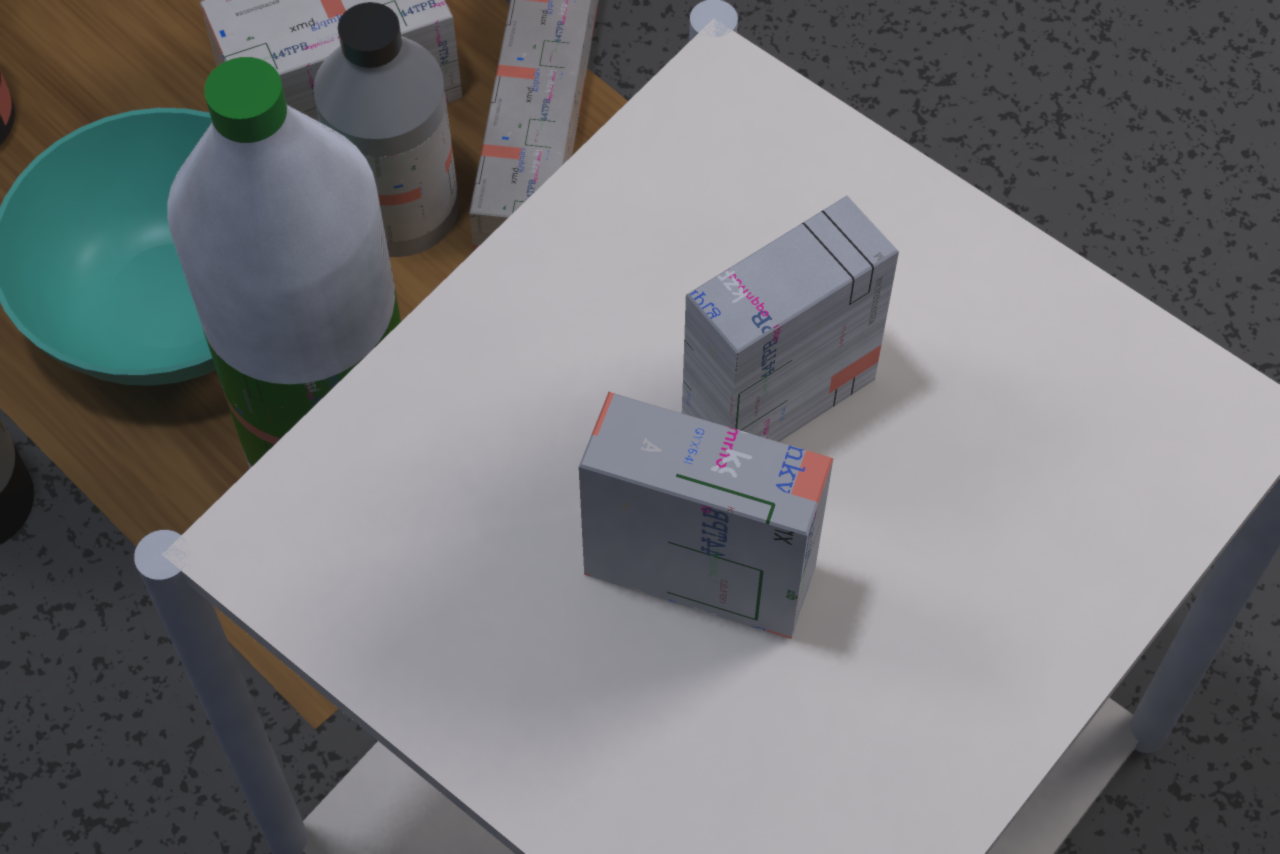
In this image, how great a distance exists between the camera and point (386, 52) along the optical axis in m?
1.07

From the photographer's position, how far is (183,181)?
91.3 centimetres

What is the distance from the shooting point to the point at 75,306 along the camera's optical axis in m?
1.17

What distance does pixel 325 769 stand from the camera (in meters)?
1.06

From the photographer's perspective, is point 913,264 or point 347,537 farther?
point 913,264

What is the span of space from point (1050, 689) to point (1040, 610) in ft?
0.09

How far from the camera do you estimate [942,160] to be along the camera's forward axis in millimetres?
1225

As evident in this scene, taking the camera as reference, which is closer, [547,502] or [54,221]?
[547,502]

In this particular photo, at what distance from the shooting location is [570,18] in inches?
48.27

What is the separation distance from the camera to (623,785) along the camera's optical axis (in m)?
0.72

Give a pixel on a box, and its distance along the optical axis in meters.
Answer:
[701, 513], 0.683 meters

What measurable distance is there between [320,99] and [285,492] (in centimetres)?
38.7

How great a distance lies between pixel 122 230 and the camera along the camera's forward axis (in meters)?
1.19

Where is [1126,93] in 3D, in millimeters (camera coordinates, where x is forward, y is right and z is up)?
(1247, 274, 188)

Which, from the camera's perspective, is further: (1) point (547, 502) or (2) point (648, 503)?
(1) point (547, 502)

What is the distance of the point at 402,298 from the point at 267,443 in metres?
0.17

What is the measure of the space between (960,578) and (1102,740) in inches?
13.07

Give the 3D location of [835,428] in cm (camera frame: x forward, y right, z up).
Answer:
(78.1, 6.9, -0.1)
